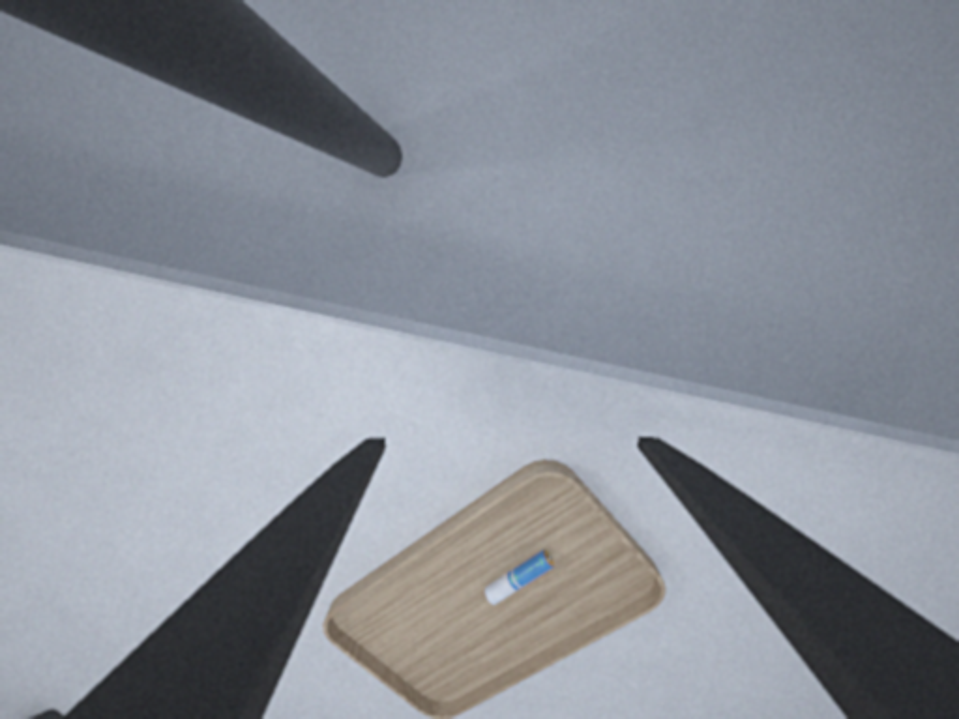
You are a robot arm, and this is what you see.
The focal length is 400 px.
How much should the hand move in the plane perpendicular to the gripper's axis to point right at the tray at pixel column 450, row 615?
Answer:
left 2.8 centimeters, then down 16.2 centimeters
What's the sideways correction so the jaws line up with pixel column 634, row 637?
Answer:
right 8.9 centimeters
Is pixel column 8, row 562 less than 70 centimeters from the gripper's fingertips? Write 1 for yes and 0 for no.
Answer:
1
For this image, determine the depth of the tray.
Answer:
approx. 24.9 centimeters
